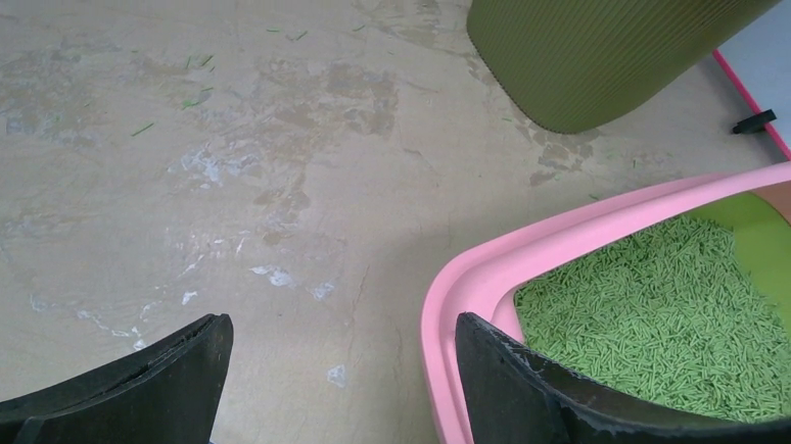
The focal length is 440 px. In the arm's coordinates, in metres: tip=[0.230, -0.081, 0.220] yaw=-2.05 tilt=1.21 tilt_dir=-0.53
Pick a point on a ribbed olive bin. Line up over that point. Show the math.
Ribbed olive bin: at (583, 56)
Where the gripper would land: (313, 379)
Error right in the image ≈ 0.213 m
Error up in the image ≈ 0.260 m
Image right, in the arm's axes = (cos(yaw), sin(yaw)) = (cos(-2.05), sin(-2.05)) = (-0.461, -0.887)
Image up, in the arm's axes = (-sin(yaw), cos(yaw)) = (0.887, -0.461)
Move = error right · image right + error up · image up = 0.213 · (-0.461, -0.887) + 0.260 · (0.887, -0.461) = (0.132, -0.309) m
Goal = tip + move = (0.230, -0.081) + (0.132, -0.309) = (0.362, -0.390) m
Length of the move = √(0.132² + (-0.309)²) = 0.336 m
Lined up before moving (within 0.02 m)? 0.336 ≥ 0.02, so no
